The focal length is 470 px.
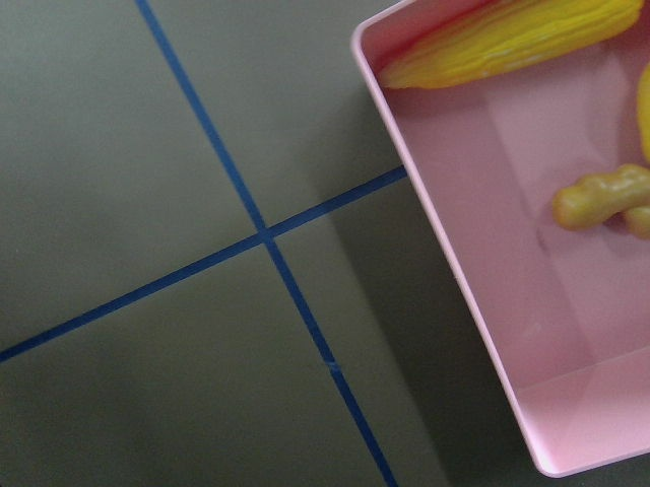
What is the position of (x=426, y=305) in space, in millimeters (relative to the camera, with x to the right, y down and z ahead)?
(83, 49, 391)

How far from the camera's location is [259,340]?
41.4 cm

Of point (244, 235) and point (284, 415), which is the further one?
point (284, 415)

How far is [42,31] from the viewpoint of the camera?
378 mm

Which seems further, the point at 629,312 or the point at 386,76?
the point at 629,312

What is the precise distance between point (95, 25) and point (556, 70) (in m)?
0.352

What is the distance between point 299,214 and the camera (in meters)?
0.386

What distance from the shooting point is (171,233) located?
0.401 m

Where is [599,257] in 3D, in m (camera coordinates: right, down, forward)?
(0.211, 0.009, 0.364)

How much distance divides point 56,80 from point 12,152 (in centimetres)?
7.5

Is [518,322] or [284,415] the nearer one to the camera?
[518,322]

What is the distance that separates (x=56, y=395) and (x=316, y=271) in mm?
283

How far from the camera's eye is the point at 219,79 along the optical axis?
1.212 ft

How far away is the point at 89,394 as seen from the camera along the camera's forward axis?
17.58 inches

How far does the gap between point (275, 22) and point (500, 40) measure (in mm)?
162

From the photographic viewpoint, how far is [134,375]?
1.432ft

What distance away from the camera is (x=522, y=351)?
1.273 feet

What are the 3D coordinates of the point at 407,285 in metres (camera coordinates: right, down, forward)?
(0.068, 0.032, 0.388)

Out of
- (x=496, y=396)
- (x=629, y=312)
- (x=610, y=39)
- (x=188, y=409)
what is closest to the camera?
(x=610, y=39)

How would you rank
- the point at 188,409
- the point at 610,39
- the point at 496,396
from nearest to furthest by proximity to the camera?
the point at 610,39, the point at 496,396, the point at 188,409

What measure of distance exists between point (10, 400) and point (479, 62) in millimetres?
514

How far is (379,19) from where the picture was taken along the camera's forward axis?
28.8 centimetres

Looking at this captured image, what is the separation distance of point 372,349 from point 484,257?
0.121 metres
